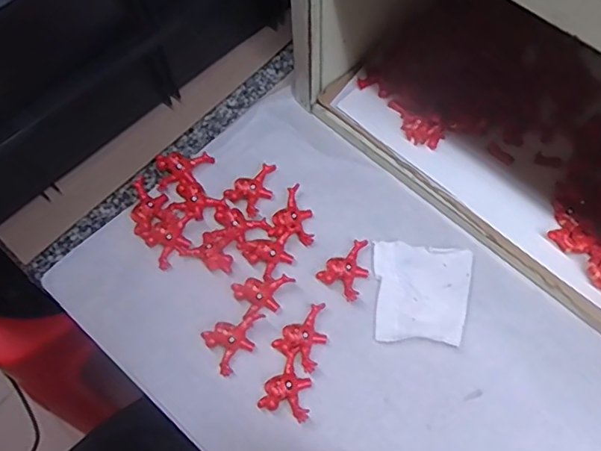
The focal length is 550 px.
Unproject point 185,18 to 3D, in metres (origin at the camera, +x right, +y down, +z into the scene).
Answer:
(-0.087, -0.157, 0.421)

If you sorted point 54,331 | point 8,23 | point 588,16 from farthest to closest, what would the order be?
point 54,331 > point 8,23 > point 588,16

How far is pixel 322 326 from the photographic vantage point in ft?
1.345

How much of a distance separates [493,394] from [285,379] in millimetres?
147

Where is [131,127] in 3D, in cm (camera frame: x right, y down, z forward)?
(-14.6, -8.5, 48.4)

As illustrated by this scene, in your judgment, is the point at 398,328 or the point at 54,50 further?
the point at 398,328

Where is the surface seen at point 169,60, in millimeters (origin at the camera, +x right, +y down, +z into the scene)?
(-106, -134, 451)

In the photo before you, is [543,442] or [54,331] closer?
[543,442]

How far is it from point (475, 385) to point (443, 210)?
0.139 m

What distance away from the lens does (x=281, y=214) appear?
0.435 metres

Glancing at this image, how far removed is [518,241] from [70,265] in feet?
1.126

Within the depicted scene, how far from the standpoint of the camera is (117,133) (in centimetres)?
47.9

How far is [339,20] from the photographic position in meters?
0.419

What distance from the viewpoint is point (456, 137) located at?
450mm

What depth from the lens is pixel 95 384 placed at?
77.6cm

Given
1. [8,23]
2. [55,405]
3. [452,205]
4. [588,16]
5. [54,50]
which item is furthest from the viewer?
[55,405]

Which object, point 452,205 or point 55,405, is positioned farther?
point 55,405

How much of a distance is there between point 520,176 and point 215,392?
11.34 inches

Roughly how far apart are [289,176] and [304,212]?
0.129ft

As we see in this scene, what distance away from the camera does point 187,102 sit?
1.615 ft

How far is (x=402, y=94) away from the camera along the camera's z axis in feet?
1.542

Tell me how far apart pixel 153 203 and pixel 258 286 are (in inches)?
4.38

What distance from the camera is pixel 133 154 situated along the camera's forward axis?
1.530 ft
